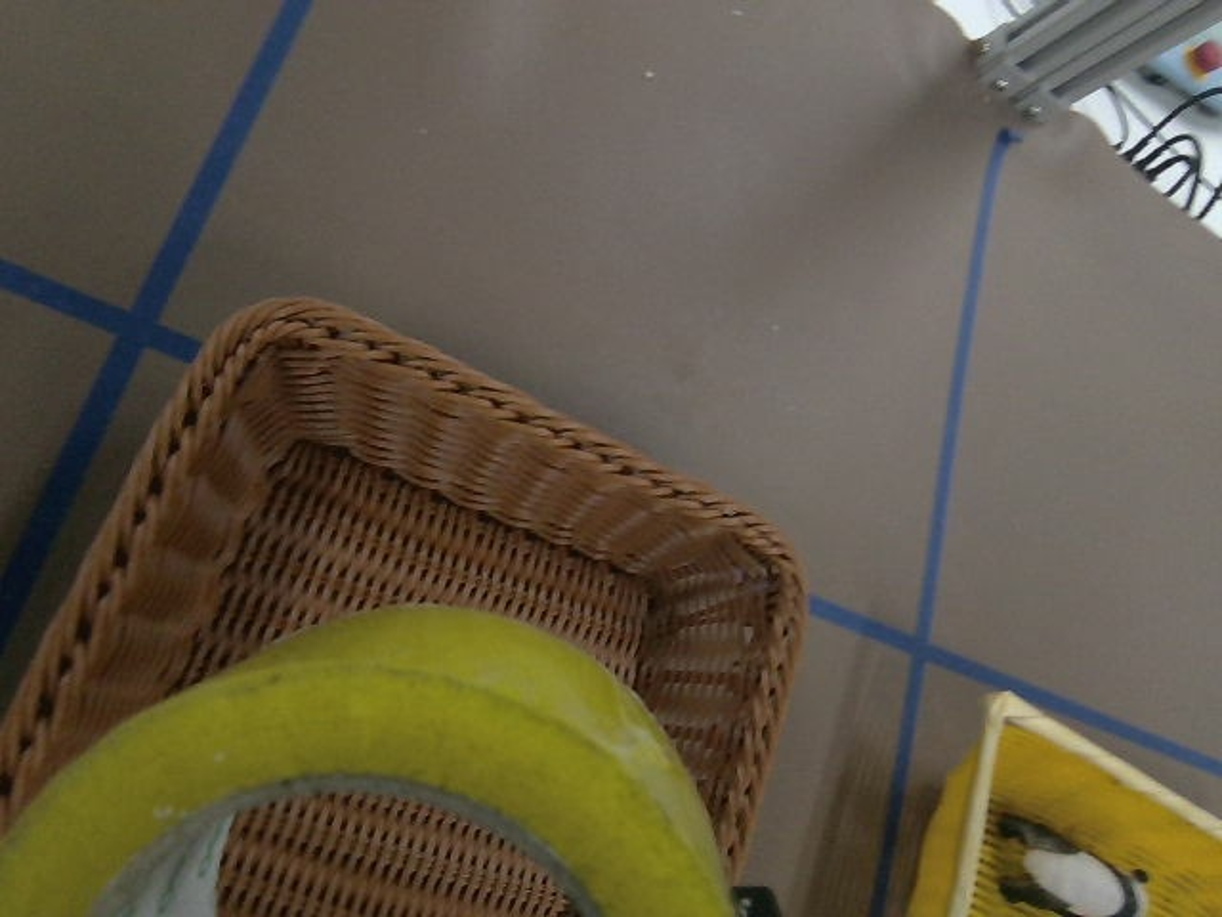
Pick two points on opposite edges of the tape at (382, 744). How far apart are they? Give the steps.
True span ≈ 9.3 cm
Opposite edges: (75, 762), (680, 762)
Span in the image = 680 - 75 = 605 px
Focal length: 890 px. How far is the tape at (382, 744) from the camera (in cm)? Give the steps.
Depth = focal length * true span / span in the image = 890 * 9.3 / 605 = 13.7 cm
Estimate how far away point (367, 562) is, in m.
0.346
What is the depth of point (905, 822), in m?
0.457
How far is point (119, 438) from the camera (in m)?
0.325
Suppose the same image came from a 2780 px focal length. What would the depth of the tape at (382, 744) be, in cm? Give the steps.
Depth = focal length * true span / span in the image = 2780 * 9.3 / 605 = 42.7 cm
